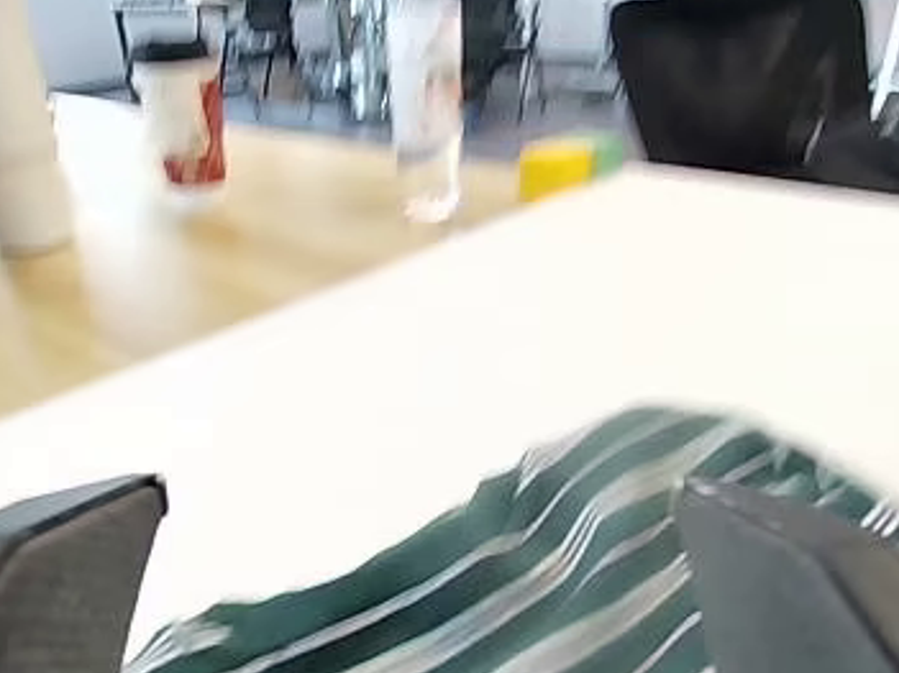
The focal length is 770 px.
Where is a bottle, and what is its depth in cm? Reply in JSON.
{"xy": [423, 8], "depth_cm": 61.5}
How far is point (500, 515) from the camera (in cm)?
30.3
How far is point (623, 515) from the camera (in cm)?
30.0
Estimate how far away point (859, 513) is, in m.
0.295
